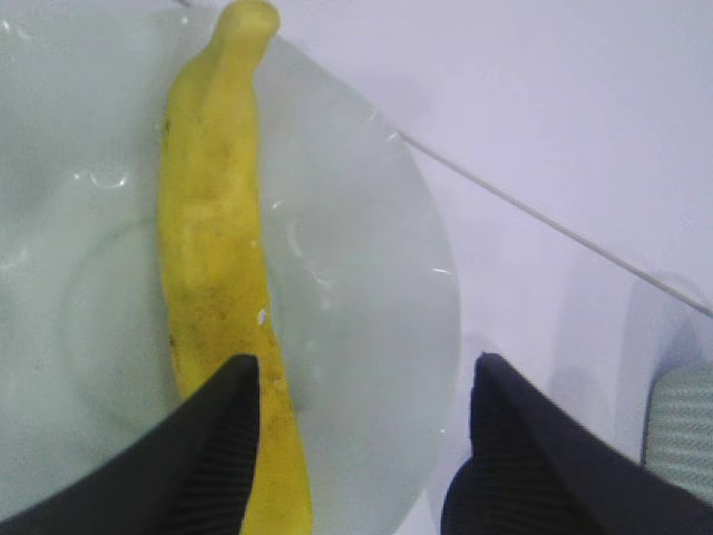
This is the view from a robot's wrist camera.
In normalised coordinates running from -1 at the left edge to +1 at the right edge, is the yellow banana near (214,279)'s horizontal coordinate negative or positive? Negative.
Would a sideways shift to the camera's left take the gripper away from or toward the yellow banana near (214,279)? Toward.
